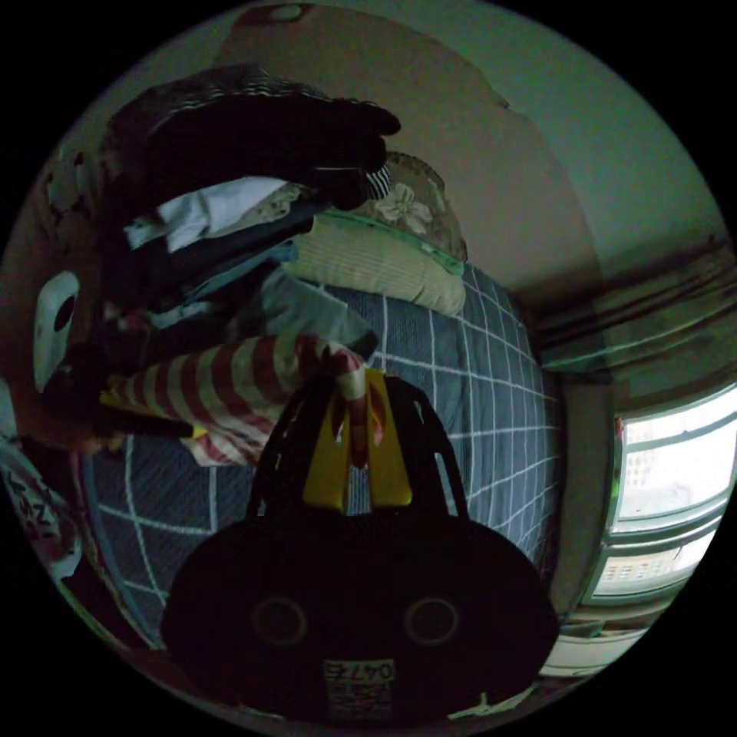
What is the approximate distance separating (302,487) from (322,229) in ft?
1.532

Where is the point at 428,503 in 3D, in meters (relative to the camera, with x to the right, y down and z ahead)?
(0.018, 0.040, 0.058)

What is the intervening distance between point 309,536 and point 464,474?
0.630m

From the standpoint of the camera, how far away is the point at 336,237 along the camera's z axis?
15.72 inches

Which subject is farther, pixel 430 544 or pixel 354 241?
pixel 354 241

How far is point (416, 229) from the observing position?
17.84 inches

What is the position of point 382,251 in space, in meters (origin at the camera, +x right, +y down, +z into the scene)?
(0.028, -0.282, 0.454)

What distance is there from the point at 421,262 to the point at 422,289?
0.240 ft

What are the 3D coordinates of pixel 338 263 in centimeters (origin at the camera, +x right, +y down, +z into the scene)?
(-6.8, -23.6, 42.8)

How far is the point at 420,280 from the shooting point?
1.727 ft

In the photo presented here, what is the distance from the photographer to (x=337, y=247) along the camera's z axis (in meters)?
0.408

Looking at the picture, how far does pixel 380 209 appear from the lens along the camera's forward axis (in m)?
0.416

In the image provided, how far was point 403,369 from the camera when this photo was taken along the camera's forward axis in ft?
1.731

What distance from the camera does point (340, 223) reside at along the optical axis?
0.395m

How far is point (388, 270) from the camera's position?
0.480 meters

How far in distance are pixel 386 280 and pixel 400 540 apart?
1.728ft

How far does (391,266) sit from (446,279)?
185mm

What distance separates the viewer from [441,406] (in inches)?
22.10

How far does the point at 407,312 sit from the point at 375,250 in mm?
201

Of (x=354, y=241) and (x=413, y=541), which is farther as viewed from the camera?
(x=354, y=241)
